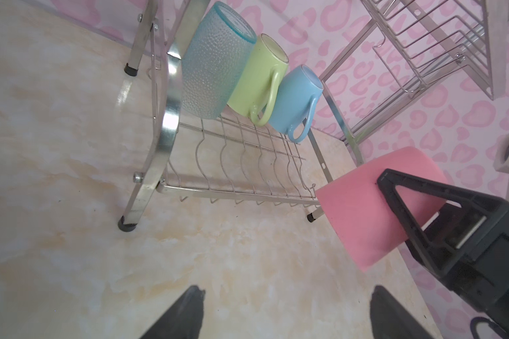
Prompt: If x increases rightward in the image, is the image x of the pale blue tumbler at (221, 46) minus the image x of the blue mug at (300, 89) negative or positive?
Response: negative

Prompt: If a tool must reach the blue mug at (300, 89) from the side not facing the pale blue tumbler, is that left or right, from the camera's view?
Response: right

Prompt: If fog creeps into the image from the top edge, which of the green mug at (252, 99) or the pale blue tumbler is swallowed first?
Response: the pale blue tumbler

